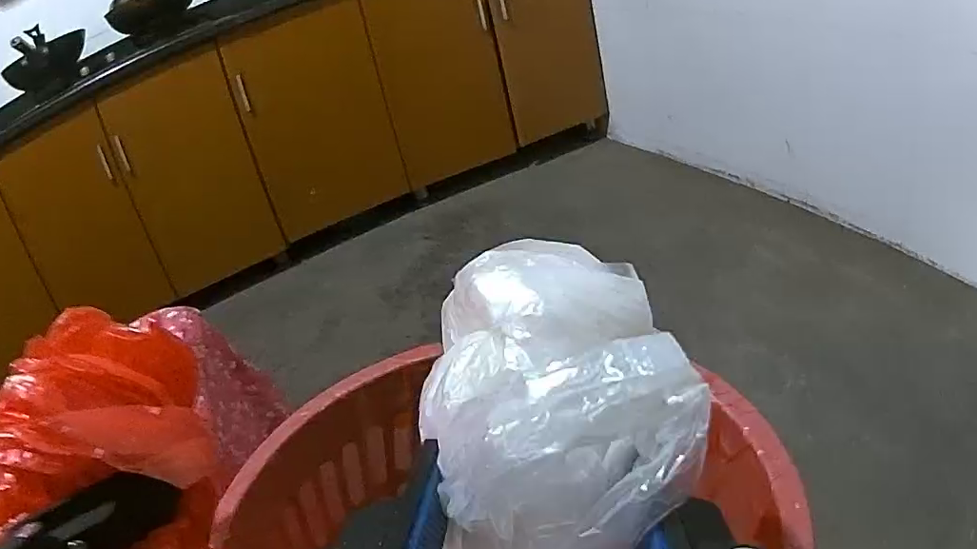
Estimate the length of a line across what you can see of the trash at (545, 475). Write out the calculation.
True size ~ 4.5 cm
Edges: (441, 473), (696, 480)
Size in pixels = sqrt((696 - 441)**2 + (480 - 473)**2) = 255 px
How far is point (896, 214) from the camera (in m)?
1.11
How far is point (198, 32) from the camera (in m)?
1.22
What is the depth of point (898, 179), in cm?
106.9
